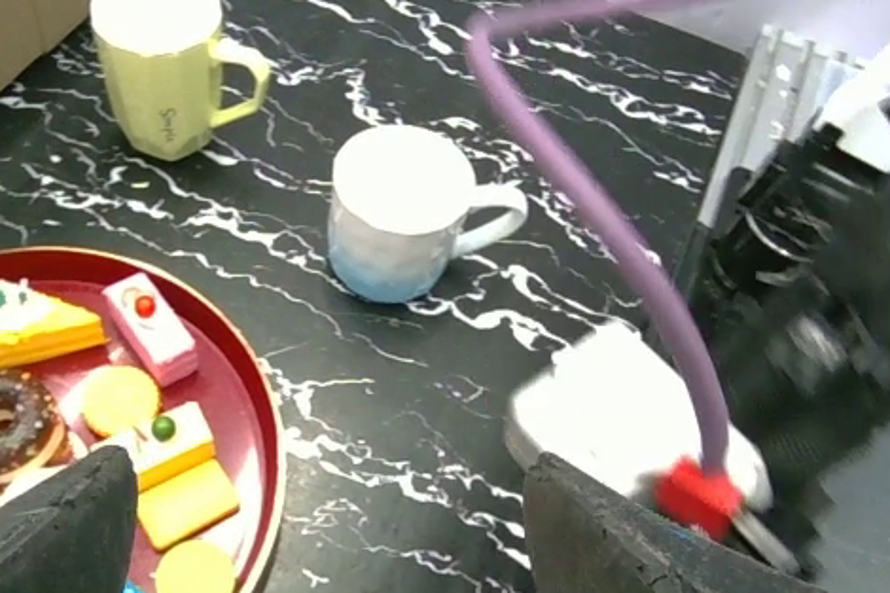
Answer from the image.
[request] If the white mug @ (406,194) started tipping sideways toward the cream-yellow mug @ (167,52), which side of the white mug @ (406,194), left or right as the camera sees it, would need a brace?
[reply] left
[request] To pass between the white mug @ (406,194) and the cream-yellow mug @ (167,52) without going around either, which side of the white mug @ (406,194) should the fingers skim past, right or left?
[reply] left
